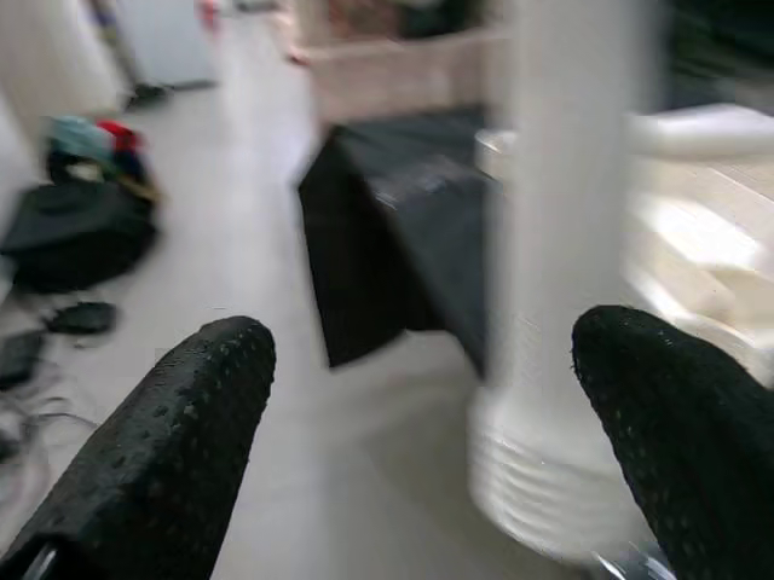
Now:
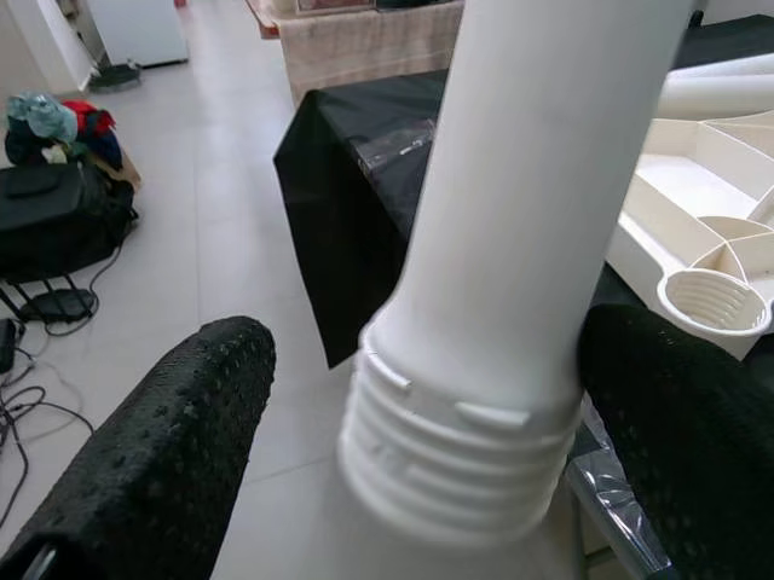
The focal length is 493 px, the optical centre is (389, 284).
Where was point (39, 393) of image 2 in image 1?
[59, 404]
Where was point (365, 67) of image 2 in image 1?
[388, 98]
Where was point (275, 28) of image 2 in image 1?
[304, 59]
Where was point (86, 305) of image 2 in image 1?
[109, 318]
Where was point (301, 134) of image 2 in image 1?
[324, 165]
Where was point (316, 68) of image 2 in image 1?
[340, 98]
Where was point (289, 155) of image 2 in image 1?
[311, 185]
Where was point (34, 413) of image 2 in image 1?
[54, 424]
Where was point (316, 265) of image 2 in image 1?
[332, 289]
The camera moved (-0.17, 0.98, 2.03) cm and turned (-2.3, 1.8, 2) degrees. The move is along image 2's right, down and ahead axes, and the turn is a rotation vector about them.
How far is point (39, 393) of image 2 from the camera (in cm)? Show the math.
Same point in image 1: (59, 404)
Lens distortion: small
With the camera's turn undone = (59, 404) rotated by (2.3, -1.8, -2) degrees = (44, 397)
Shift in x = 44 − 39 = 5 px, too small to triangulate
Depth ≈ 110.1 cm
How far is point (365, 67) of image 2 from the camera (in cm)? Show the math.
Same point in image 1: (388, 98)
Lens distortion: small
With the camera's turn undone = (388, 98) rotated by (2.3, -1.8, -2) degrees = (365, 75)
Shift in y = 75 − 67 = 8 px, too small to triangulate
Depth ≈ 104.3 cm
